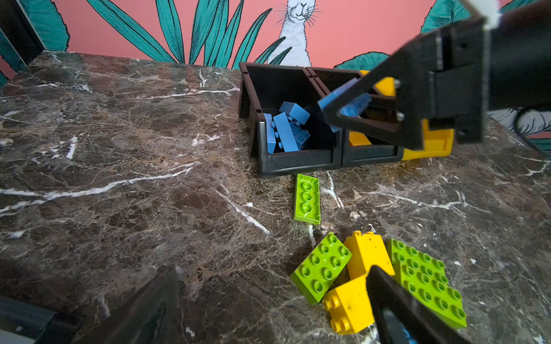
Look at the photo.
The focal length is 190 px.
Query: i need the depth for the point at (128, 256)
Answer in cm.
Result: around 18.7 cm
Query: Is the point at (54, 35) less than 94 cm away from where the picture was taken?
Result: yes
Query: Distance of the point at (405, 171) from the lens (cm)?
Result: around 34.5 cm
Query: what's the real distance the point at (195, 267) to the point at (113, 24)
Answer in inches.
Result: around 18.9 in
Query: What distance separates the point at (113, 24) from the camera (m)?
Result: around 0.391 m
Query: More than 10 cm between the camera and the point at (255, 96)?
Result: yes
